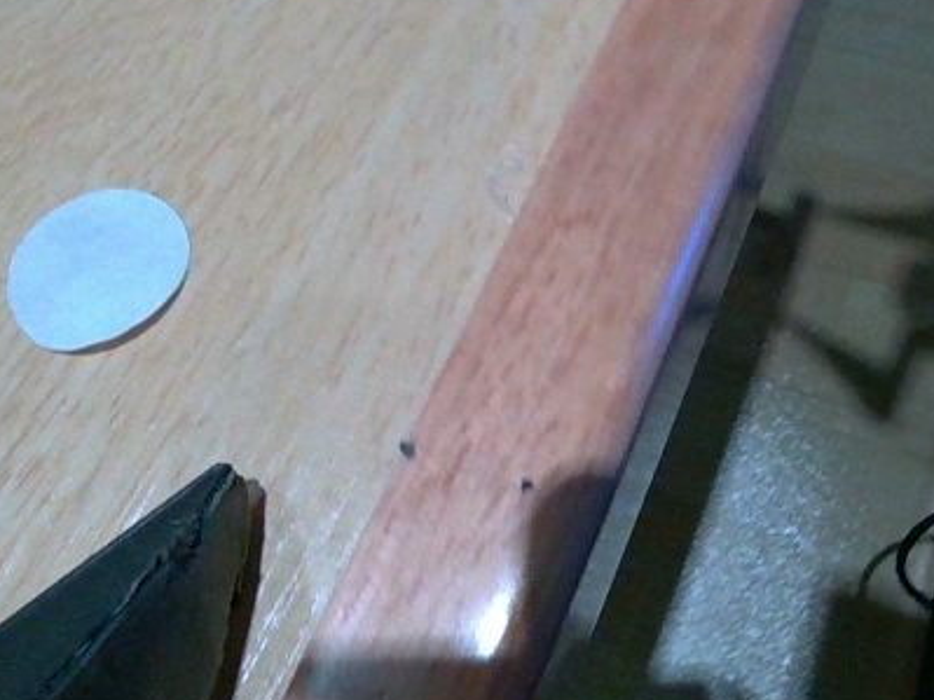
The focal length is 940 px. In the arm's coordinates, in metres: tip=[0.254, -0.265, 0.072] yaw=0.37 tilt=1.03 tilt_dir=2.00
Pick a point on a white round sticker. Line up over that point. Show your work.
White round sticker: pixel (97, 270)
Spot straight below the gripper: (621, 511)
Gap right in the picture ~ -0.070 m
Gap up in the picture ~ 0.035 m
Picture right, in the arm's axes = (cos(yaw), sin(yaw)) = (cos(0.37), sin(0.37)) = (0.932, 0.362)
Picture up, in the arm's axes = (-sin(yaw), cos(yaw)) = (-0.362, 0.932)
Move = gap right * picture right + gap up * picture up = -0.070 * (0.932, 0.362) + 0.035 * (-0.362, 0.932) = (-0.078, 0.007) m
Target = tip + move = (0.254, -0.265) + (-0.078, 0.007) = (0.176, -0.258) m
Length of the move = sqrt((-0.078)**2 + 0.007**2) = 0.078 m
Already lined up (within 0.02 m)? 0.078 >= 0.02, so no
